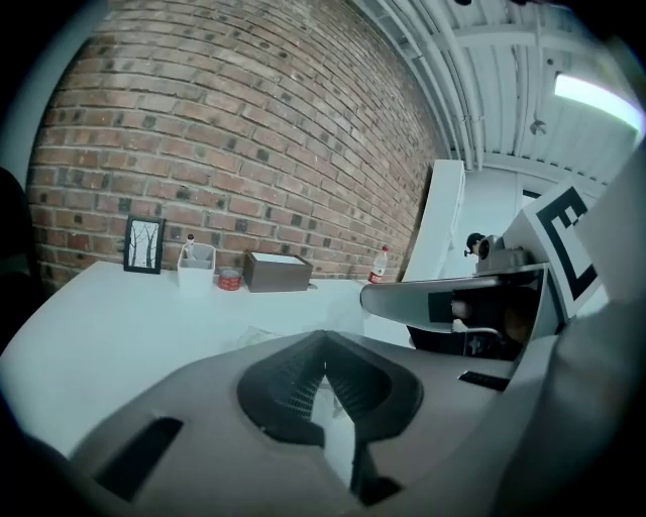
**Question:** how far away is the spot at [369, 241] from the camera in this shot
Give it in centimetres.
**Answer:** 88.9 centimetres

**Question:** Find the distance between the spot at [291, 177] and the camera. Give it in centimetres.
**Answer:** 49.2 centimetres

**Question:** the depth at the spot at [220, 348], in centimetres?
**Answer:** 20.2 centimetres

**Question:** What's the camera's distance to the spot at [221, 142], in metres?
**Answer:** 0.326 metres

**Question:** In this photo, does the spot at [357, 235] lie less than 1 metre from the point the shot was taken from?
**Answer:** Yes

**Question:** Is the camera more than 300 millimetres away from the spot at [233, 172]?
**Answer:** Yes

